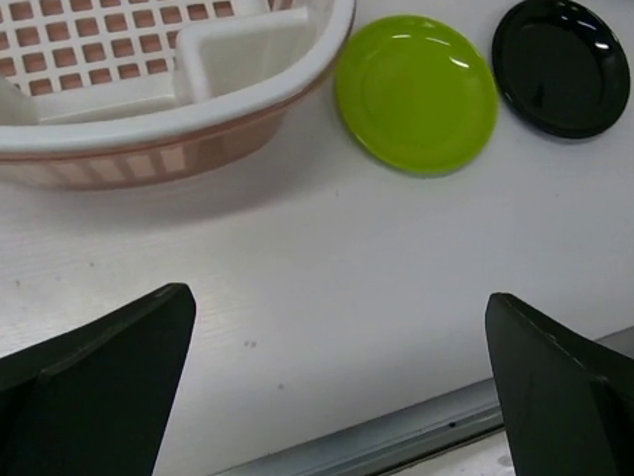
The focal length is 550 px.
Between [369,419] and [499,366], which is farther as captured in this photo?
[369,419]

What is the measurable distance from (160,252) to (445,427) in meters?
0.267

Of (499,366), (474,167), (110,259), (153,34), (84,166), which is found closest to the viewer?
(499,366)

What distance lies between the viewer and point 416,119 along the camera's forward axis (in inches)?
18.92

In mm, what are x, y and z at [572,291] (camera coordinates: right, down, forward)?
(232, 49, 480)

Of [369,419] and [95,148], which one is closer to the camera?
[95,148]

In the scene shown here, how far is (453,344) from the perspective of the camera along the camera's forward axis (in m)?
0.453

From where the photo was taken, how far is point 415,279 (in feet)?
1.505

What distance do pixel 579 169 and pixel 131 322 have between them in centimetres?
49.2

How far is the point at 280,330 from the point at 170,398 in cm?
29.5

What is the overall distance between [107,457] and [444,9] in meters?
0.515

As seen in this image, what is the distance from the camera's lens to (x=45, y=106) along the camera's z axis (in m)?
0.420

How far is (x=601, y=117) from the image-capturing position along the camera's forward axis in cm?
50.6

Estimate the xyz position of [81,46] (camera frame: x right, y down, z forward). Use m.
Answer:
(-0.184, -0.150, 0.441)

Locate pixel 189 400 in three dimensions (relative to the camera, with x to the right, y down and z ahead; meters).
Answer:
(-0.094, 0.120, 0.413)

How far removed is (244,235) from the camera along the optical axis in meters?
0.444

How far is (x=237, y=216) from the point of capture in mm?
446

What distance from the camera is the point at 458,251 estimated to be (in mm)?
470

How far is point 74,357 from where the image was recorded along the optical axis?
97 mm

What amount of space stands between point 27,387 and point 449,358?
1.329 feet

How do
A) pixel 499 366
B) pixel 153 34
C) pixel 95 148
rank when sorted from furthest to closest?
pixel 153 34 → pixel 95 148 → pixel 499 366

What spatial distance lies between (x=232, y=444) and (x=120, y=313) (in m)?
0.320

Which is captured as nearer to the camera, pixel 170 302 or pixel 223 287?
pixel 170 302
